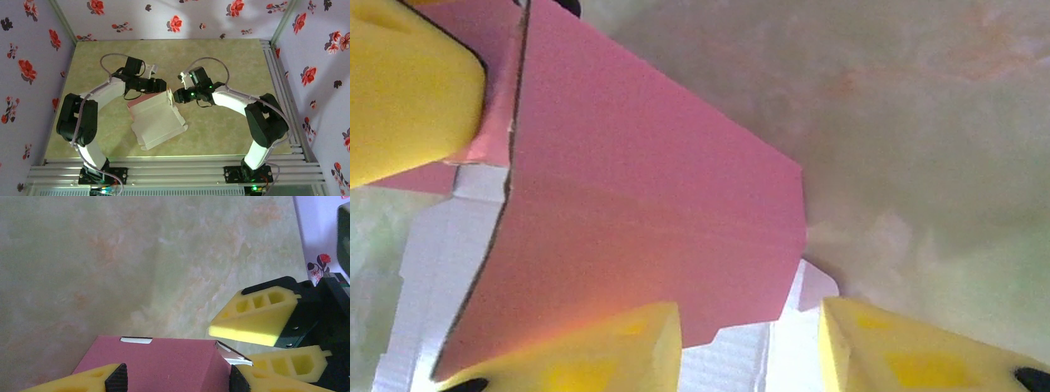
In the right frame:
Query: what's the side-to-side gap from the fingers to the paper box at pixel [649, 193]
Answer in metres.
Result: 0.019 metres to the left
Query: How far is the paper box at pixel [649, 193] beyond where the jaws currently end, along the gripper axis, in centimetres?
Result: 1.3 centimetres
